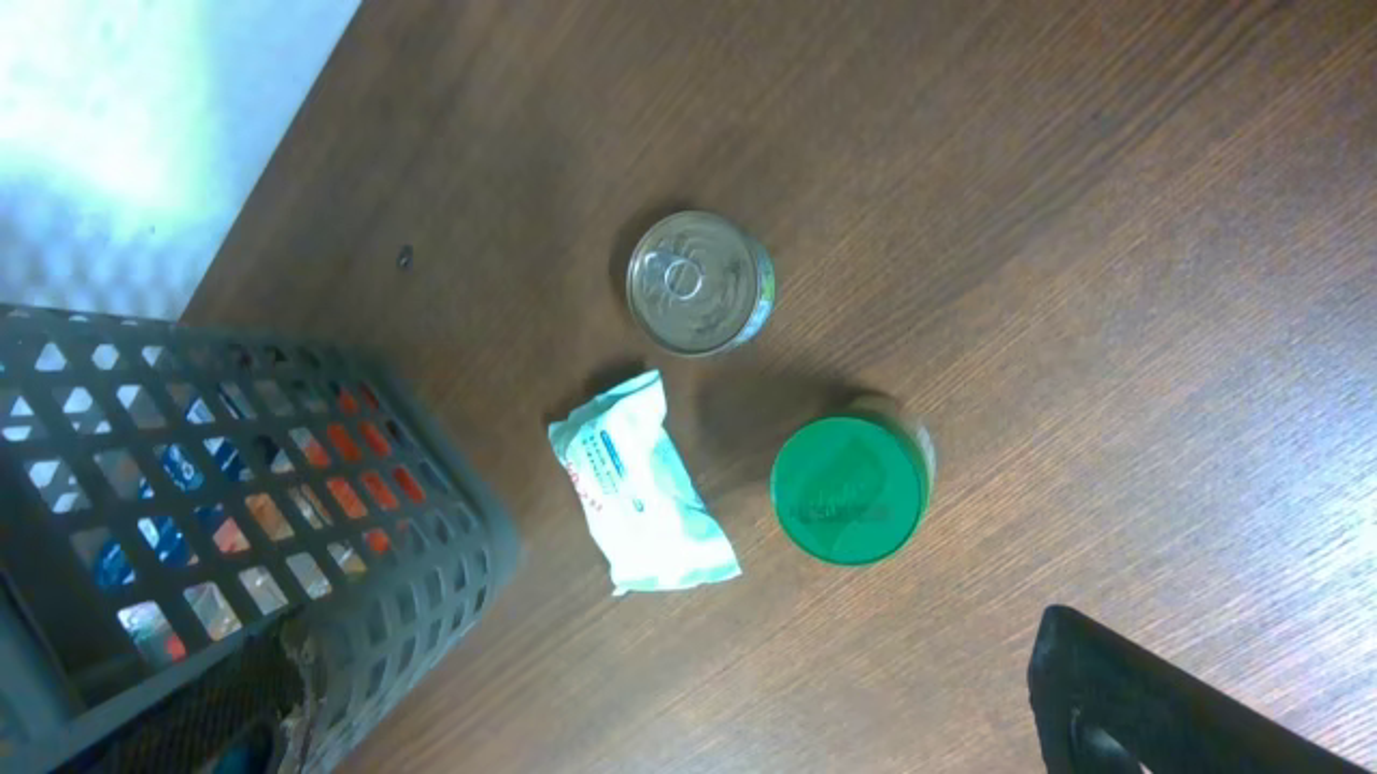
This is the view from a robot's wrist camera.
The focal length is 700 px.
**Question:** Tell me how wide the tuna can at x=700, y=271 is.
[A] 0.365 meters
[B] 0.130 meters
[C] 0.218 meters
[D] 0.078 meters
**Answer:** D

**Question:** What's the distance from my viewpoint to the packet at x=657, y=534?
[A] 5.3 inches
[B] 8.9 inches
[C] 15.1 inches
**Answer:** C

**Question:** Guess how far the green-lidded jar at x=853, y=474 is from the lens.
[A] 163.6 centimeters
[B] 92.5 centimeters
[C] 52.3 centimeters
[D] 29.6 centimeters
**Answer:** D

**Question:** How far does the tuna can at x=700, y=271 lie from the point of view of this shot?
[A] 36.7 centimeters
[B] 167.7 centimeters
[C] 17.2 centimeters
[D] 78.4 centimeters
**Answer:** A

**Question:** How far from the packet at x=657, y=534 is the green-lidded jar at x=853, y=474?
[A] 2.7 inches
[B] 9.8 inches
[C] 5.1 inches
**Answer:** C

